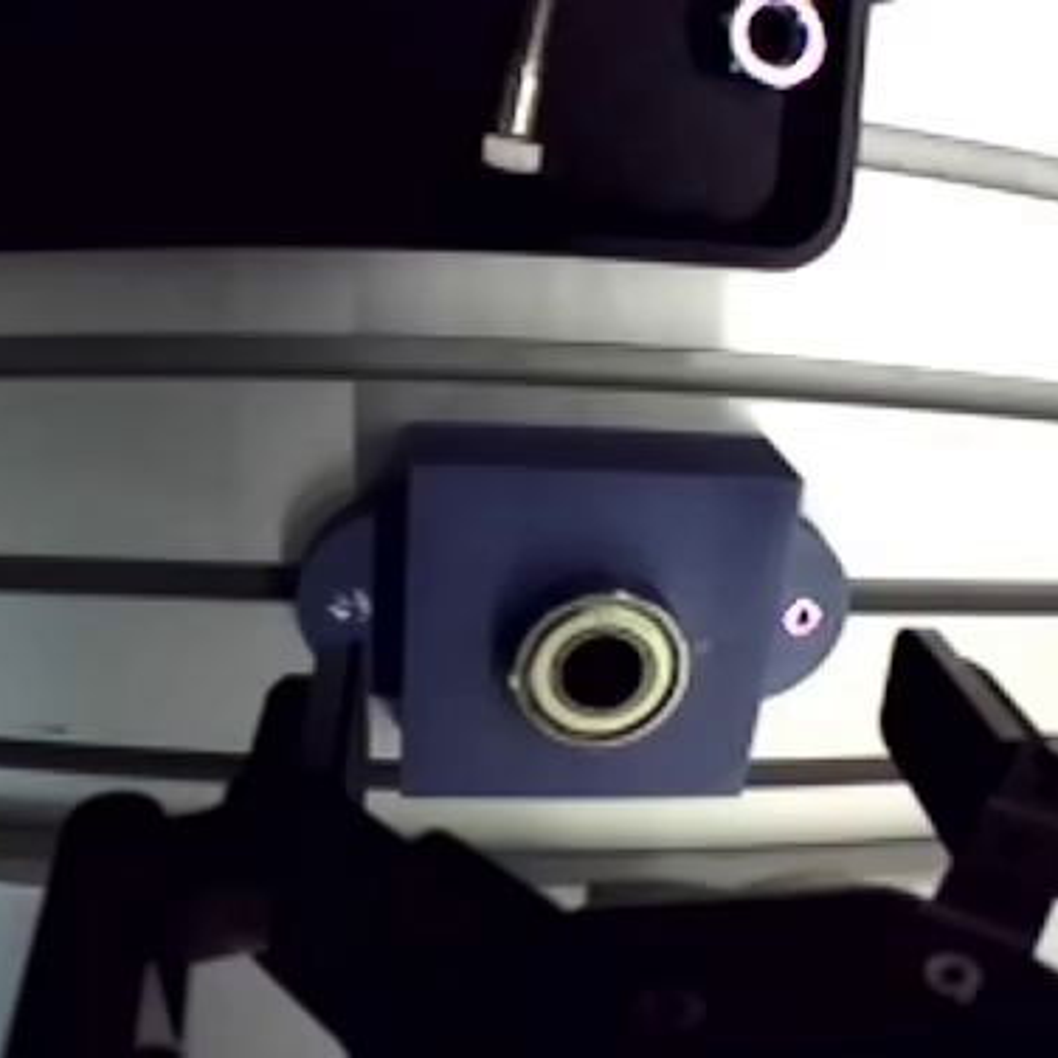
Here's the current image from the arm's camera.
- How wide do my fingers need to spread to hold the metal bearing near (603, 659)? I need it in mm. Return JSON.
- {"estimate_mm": 34}
